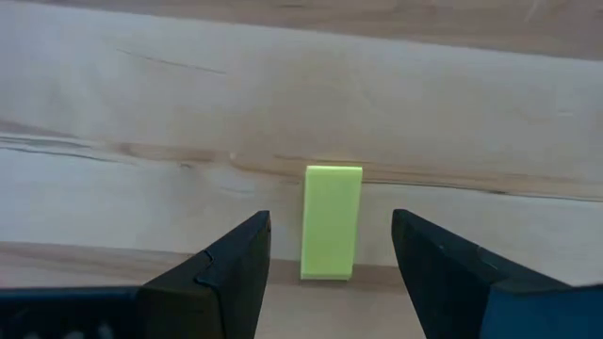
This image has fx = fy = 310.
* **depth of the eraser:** 0.11 meters
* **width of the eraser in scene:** 0.02 meters
